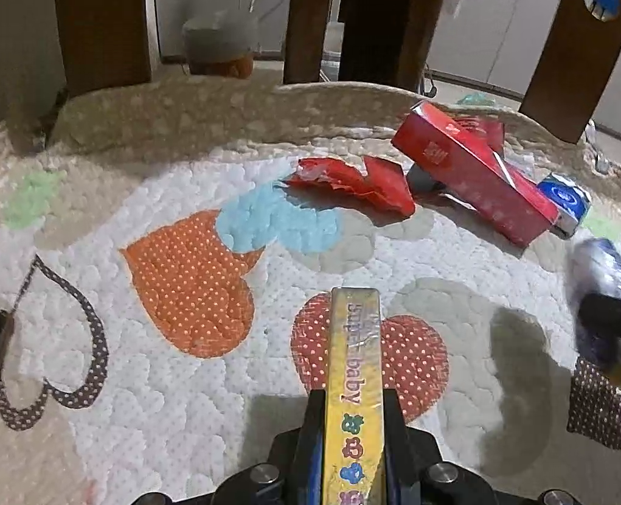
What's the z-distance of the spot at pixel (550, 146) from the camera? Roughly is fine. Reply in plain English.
Somewhere near 347 millimetres.
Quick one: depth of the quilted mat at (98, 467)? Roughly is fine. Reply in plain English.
151 millimetres, roughly.
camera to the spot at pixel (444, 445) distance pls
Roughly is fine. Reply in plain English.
Looks like 165 millimetres.
